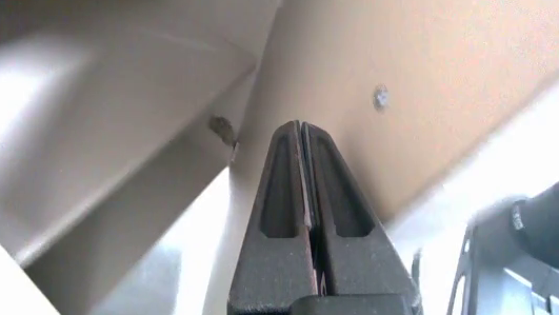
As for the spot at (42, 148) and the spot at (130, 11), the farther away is the spot at (130, 11).
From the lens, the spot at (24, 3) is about 43 centimetres away.
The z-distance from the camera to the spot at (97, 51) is 42 centimetres.
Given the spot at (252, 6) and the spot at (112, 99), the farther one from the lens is the spot at (252, 6).
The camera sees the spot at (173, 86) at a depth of 42 centimetres.
